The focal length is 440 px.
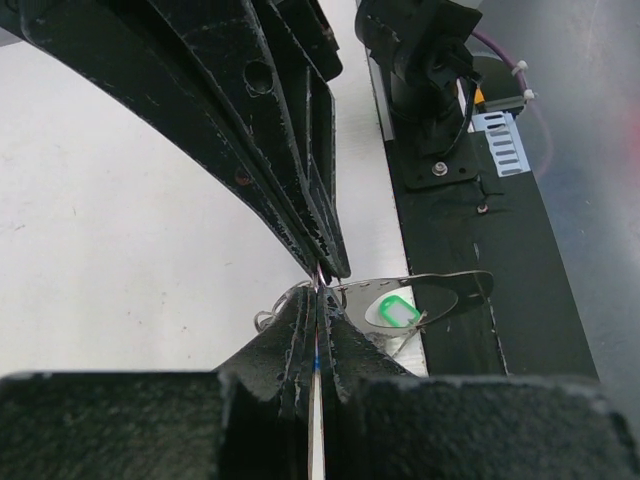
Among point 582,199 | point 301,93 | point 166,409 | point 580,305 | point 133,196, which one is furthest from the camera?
point 133,196

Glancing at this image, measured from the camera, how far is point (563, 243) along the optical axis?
0.379m

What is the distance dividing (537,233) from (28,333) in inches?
19.49

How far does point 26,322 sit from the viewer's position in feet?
1.416

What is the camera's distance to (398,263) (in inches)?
15.63

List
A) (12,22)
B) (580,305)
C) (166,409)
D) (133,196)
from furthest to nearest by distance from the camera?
(133,196) → (580,305) → (12,22) → (166,409)

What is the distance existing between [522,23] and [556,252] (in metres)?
0.263

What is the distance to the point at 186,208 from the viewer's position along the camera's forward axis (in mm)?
450

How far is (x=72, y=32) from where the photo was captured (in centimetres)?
10.7

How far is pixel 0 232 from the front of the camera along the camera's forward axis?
1.554 feet

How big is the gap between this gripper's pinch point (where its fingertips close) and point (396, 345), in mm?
242

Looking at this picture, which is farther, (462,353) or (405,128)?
(405,128)

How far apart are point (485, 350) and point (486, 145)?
0.196m

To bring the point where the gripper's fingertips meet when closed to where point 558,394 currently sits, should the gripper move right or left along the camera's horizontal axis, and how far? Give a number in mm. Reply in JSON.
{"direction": "right", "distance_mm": 19}

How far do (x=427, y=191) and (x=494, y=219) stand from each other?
0.217ft

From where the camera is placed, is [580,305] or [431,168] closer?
[580,305]

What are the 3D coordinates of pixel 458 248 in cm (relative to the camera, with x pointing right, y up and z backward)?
(12.5, -0.8, -39.2)

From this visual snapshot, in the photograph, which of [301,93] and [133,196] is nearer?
[301,93]

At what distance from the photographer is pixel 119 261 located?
0.440 metres

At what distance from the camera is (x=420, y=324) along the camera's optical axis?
1.225 ft

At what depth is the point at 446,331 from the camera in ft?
1.212

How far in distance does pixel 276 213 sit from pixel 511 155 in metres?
0.339

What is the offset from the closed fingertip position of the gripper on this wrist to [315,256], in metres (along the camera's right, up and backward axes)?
(-0.001, 0.013, -0.013)

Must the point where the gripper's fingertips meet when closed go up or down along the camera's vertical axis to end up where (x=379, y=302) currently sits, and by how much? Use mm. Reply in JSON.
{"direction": "down", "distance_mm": 35}

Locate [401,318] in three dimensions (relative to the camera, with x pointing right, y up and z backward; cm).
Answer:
(7.0, -6.8, -37.4)

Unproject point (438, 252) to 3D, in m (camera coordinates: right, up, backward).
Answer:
(0.108, -0.011, -0.394)

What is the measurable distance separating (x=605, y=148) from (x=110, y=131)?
0.522 meters
